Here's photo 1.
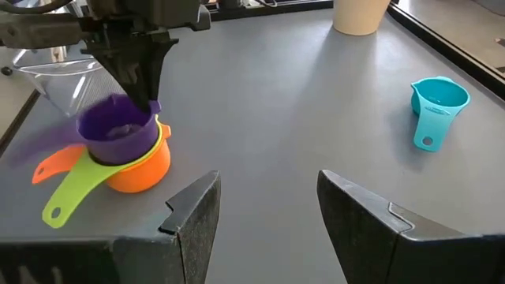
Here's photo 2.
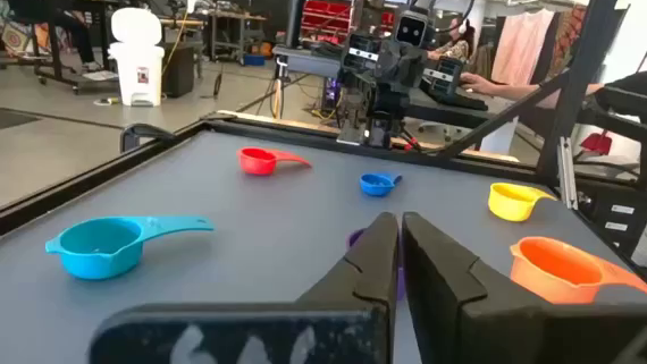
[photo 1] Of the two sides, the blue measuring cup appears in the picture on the right.
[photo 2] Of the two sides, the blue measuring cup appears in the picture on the left.
